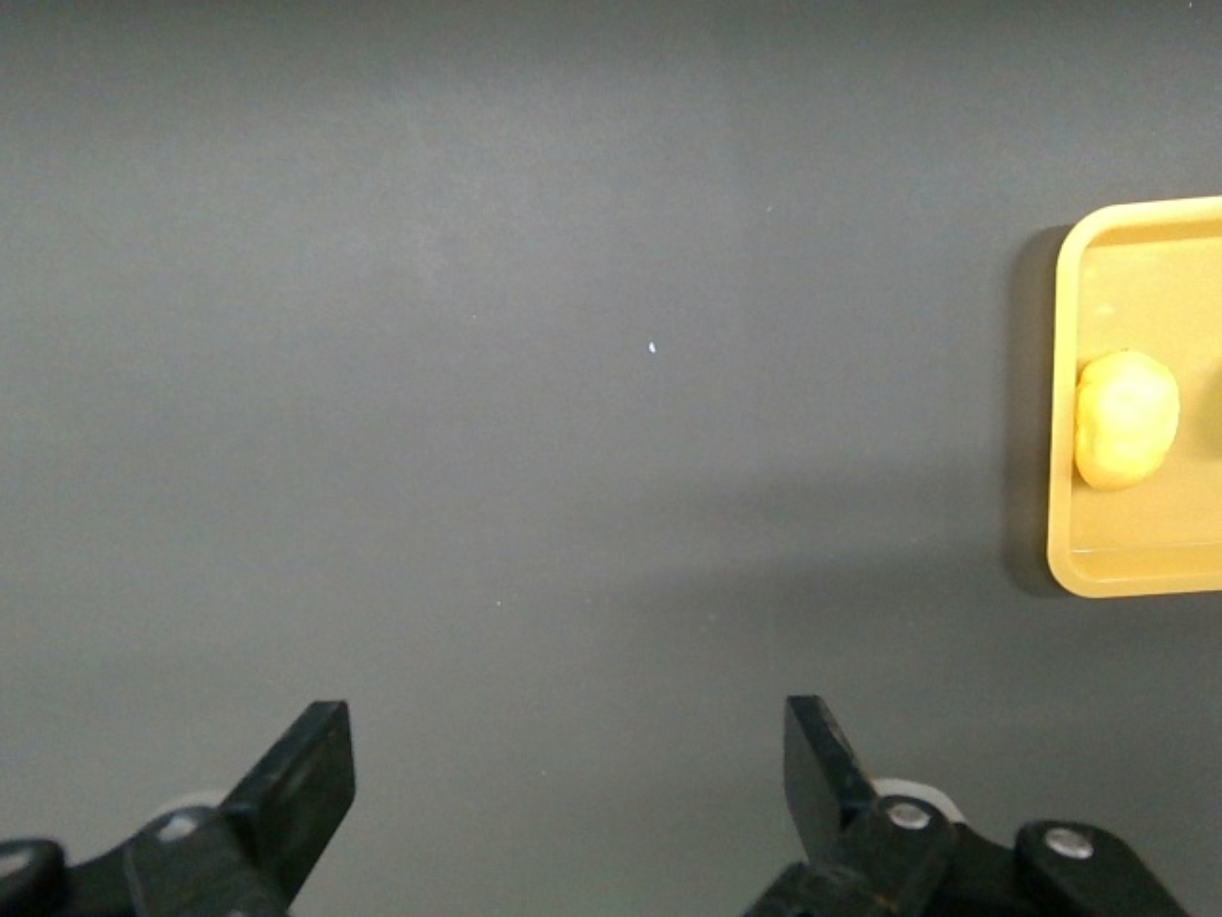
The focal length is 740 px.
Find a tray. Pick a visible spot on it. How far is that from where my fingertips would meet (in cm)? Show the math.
Where the fingertips would meet: at (570, 746), depth ≈ 16.4 cm
Tray: at (1138, 268), depth ≈ 49.6 cm
Forward = object depth − fingertip depth = 49.6 − 16.4 = 33.2 cm
Right of the fingertips ≈ 36.3 cm
Down from the fingertips ≈ -19.6 cm
Straight-line distance = √(forward² + right² + down²) = √(33.2² + 36.3² + (-19.6)²) = 53.0 cm
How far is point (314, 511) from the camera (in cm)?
54.4
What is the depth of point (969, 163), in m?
0.487
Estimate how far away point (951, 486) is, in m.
0.529
